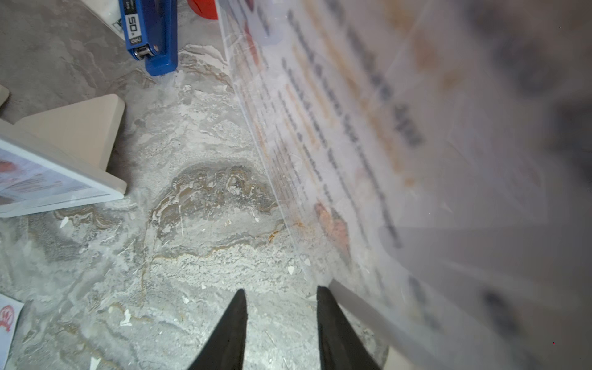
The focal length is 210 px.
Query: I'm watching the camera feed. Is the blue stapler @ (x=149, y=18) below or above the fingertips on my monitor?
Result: above
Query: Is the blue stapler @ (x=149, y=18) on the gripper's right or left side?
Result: left
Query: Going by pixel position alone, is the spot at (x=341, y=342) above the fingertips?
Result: no
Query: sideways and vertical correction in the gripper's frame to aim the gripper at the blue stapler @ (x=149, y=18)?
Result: left 12.9 centimeters; up 13.0 centimeters
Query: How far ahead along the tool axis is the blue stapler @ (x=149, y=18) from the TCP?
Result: 17.4 centimeters
